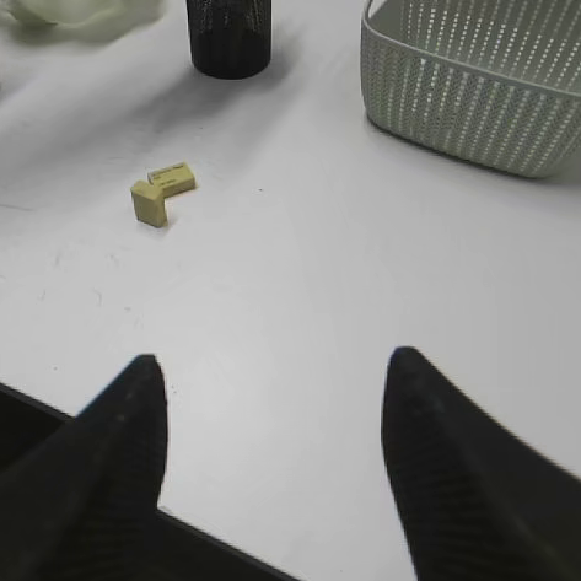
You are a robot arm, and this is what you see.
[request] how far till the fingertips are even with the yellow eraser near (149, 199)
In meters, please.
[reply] 0.315
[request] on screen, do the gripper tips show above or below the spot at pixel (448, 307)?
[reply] below
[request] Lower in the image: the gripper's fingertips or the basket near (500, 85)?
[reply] the gripper's fingertips
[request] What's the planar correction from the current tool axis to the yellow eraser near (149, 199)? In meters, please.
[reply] 0.086 to the left; 0.057 down
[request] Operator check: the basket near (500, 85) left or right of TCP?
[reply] right
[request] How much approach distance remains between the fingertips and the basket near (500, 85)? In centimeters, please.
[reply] 34.2
